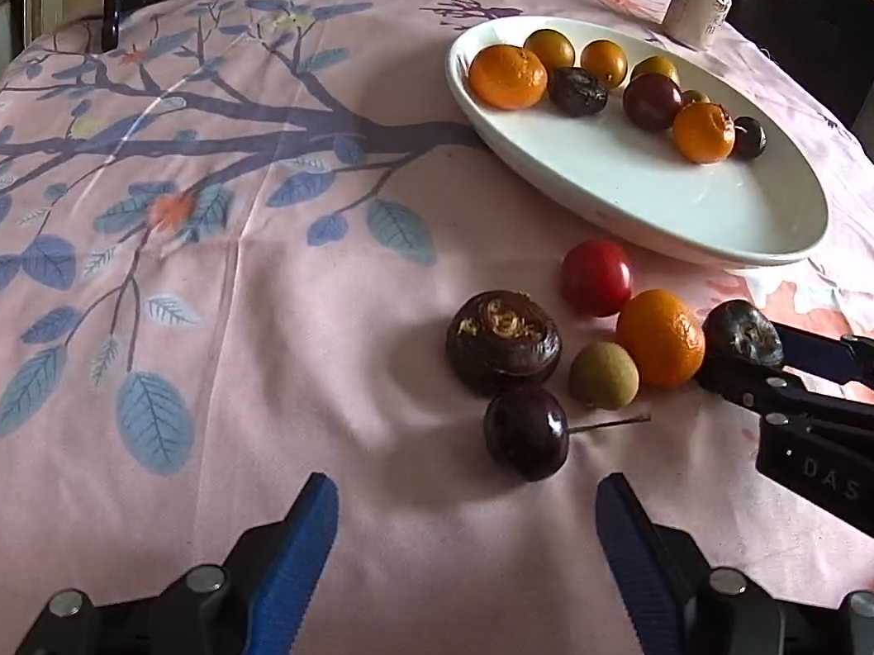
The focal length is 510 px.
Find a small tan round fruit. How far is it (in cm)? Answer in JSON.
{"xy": [604, 375], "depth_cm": 17.0}
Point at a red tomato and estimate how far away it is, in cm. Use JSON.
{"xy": [595, 271], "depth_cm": 19.4}
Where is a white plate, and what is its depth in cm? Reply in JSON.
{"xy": [760, 211], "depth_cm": 27.5}
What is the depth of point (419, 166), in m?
0.242
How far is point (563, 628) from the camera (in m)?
0.137
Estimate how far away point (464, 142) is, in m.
0.256
